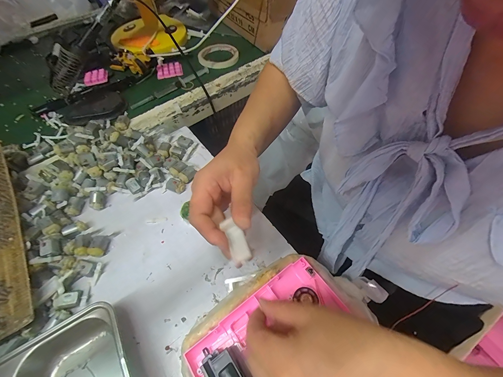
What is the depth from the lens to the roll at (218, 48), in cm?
58.6
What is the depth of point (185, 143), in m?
0.419
